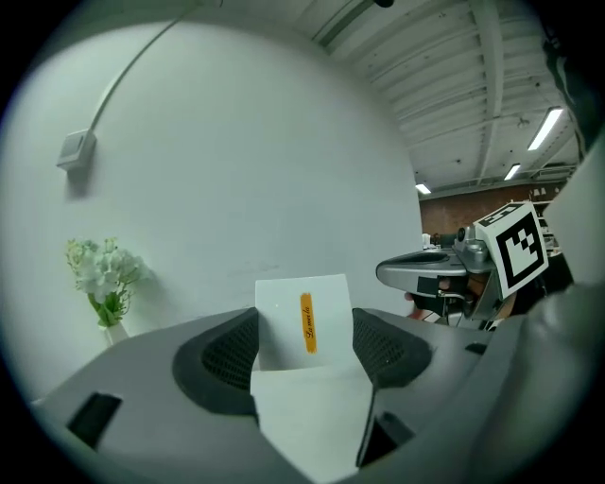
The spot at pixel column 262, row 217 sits 35.4 cm from the camera.
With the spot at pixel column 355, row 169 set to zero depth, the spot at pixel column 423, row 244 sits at 57.3 cm.
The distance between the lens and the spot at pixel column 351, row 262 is 53.7 cm.
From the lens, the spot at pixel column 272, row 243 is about 36.7 cm away.
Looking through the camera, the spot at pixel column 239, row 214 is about 32.2 cm away.
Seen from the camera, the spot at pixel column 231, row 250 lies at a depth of 31.0 cm.
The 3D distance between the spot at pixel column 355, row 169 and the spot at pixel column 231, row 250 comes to 59.4 cm.
